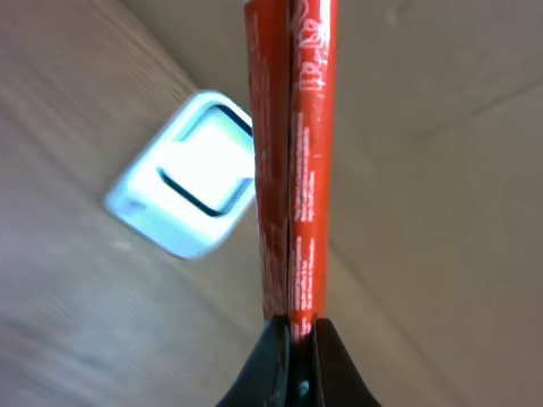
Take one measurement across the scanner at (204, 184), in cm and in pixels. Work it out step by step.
True size: about 9.2 cm
Endpoints: (153, 141), (242, 216)
Size in the image = sqrt((242 - 153)^2 + (216 - 141)^2) = 116 px
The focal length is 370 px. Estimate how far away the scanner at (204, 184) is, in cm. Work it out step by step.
Distance = focal length * true size / size in the image = 370 * 9.2 / 116 = 29.3 cm
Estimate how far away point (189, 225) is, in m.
0.295
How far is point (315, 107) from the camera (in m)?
0.076
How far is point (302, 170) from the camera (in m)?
0.078
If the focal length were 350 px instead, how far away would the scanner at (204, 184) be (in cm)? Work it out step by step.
Distance = focal length * true size / size in the image = 350 * 9.2 / 116 = 27.8 cm
